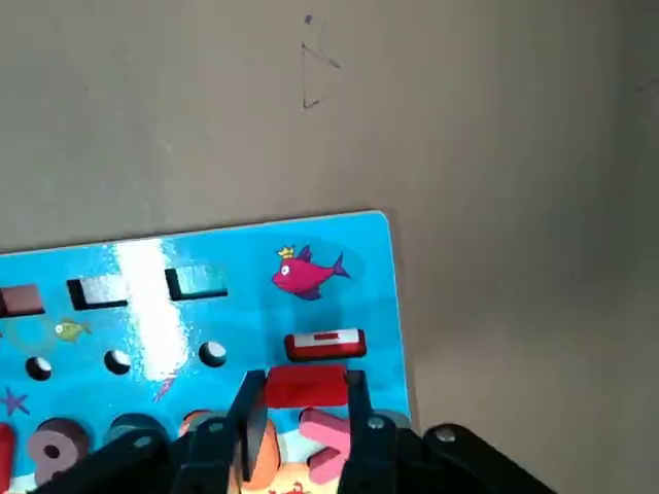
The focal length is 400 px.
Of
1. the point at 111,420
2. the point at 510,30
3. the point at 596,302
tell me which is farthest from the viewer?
the point at 111,420

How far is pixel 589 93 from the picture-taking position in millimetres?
138

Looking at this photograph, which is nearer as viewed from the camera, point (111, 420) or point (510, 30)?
point (510, 30)

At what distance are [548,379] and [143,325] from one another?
0.174m

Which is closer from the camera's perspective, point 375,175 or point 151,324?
point 375,175

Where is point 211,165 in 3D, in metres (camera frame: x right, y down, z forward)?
(-0.047, -0.033, 0.156)

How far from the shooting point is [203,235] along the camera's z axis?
160 millimetres

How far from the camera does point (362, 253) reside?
156mm

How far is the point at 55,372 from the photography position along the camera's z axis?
18.2cm

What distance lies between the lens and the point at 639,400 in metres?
0.165

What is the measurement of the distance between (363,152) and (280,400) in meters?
0.097

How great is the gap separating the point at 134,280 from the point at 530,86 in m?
0.171

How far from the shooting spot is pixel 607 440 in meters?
0.171

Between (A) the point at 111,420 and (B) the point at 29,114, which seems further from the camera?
(A) the point at 111,420

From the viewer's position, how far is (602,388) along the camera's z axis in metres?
0.165

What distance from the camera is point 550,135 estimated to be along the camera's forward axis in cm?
14.3

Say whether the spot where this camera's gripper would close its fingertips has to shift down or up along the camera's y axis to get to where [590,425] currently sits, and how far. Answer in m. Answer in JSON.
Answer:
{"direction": "down", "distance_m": 0.022}

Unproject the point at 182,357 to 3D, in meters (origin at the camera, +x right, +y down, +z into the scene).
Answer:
(-0.065, 0.048, 0.175)

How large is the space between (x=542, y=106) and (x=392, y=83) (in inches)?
2.11

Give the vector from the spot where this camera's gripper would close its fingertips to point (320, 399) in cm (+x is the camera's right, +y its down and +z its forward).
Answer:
(0.5, 0.1, -0.8)

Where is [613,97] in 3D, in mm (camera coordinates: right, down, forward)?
(98, -53, 138)

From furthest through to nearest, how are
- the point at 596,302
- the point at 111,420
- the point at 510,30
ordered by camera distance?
the point at 111,420 → the point at 596,302 → the point at 510,30

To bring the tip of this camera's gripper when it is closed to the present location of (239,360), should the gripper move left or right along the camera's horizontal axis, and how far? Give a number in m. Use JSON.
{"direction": "left", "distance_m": 0.031}

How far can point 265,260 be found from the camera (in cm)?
16.0

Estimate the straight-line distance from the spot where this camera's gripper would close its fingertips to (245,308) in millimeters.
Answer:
42

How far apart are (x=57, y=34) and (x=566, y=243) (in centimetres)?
20.8

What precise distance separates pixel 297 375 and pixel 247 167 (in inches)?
3.25
